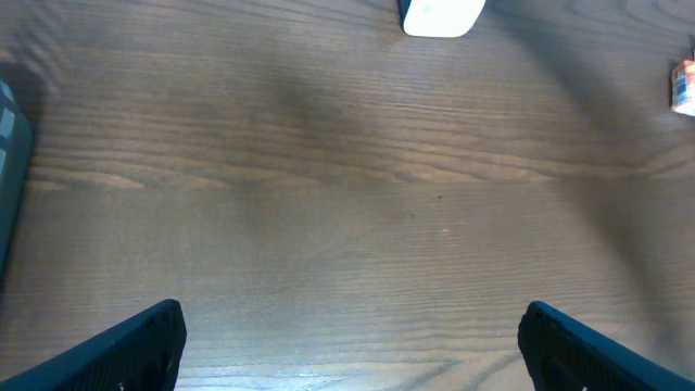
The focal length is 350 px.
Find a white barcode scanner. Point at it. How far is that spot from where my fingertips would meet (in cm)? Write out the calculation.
Where the fingertips would meet: at (347, 320), depth: about 9.5 cm
White barcode scanner: at (436, 17), depth: about 40.3 cm
Ahead = object depth - fingertip depth = 40.3 - 9.5 = 30.8 cm
Right of the fingertips: about 9.9 cm
Down from the fingertips: about -23.8 cm
Total distance = sqrt(ahead^2 + right^2 + down^2) = sqrt(30.8^2 + 9.9^2 + (-23.8)^2) = 40.2 cm
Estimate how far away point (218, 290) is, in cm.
31.1
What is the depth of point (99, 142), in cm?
32.1
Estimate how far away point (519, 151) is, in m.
0.42
